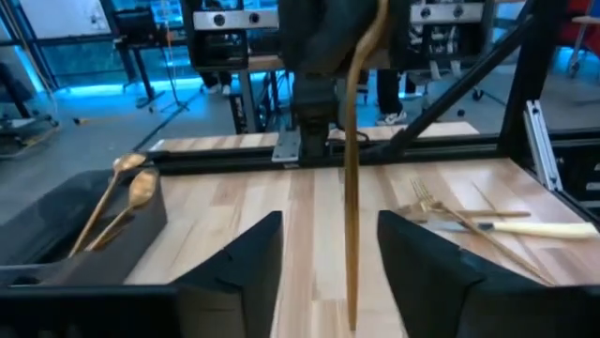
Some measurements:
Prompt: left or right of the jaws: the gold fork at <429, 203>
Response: Right

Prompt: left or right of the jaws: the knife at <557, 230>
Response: Right

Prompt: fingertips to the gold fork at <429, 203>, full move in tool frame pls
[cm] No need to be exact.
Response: Right 18 cm, down 14 cm, forward 32 cm

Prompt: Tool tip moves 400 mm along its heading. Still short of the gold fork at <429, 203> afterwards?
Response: No

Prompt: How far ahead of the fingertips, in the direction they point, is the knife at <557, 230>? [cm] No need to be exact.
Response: 23 cm

